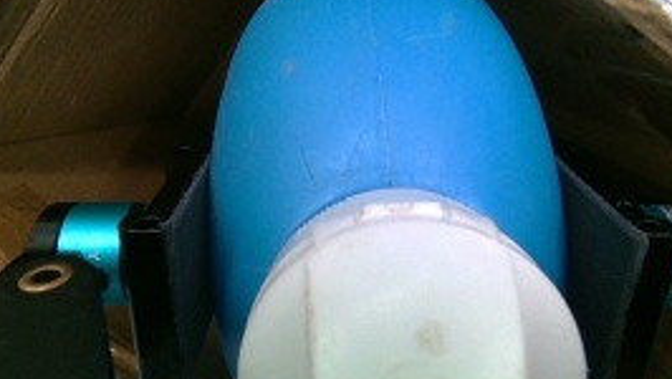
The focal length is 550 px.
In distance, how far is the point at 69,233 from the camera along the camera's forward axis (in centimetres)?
8.0

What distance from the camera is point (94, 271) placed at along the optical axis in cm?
7.2

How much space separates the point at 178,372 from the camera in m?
0.08

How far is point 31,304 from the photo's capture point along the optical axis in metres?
0.07

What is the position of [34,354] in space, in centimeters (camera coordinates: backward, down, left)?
(-5.9, 1.8, 3.2)

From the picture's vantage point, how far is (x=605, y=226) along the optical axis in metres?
0.08

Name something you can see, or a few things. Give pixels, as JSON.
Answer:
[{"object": "blue bottle", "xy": [385, 137]}, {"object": "white cap", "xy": [415, 337]}, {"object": "open cardboard box", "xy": [104, 13]}]

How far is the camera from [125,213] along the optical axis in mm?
82

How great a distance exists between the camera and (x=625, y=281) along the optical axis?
0.08 meters

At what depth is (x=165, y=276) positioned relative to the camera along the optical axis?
0.08m

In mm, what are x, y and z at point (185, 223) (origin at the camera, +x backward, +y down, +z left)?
(-82, 5, 22)
